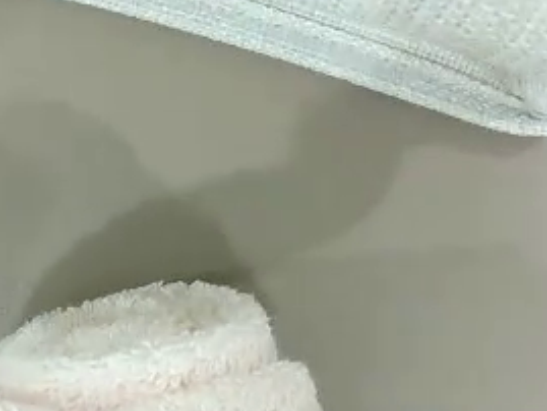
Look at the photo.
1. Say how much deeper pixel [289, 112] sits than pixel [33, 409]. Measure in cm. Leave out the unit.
5.7
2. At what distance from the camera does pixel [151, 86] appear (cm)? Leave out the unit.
15.1
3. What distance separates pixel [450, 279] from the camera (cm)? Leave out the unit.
16.3
